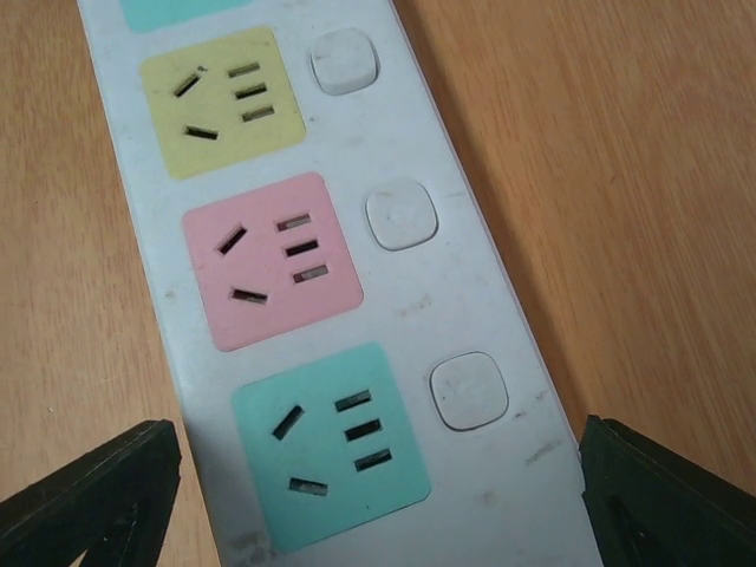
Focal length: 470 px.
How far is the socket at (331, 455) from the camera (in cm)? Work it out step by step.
Physical size ≈ 3.4 cm
Opposite edges: (300, 366), (356, 525)
Size in the image = √((356 − 300)² + (525 − 366)²) = 169 px
Depth = focal length × physical size ÷ size in the image = 470 × 3.4 ÷ 169 = 9.5 cm
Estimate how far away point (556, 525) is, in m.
0.093
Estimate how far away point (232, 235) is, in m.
0.103
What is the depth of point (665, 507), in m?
0.067
